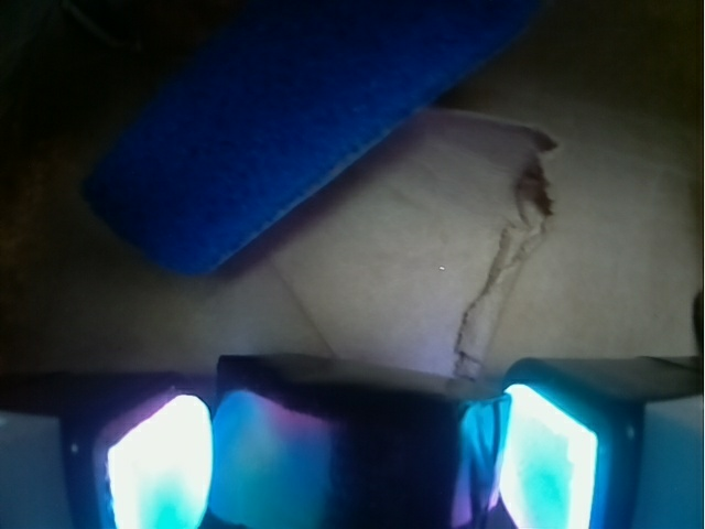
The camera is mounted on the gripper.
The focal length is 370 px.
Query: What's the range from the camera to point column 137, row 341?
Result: Roughly 7.1 cm.
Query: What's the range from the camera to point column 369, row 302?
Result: Roughly 7.4 cm.
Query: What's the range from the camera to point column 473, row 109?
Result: Roughly 7.8 cm.
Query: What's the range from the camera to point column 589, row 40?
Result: Roughly 7.8 cm.
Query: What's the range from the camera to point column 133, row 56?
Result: Roughly 7.4 cm.
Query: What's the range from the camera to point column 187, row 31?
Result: Roughly 7.3 cm.
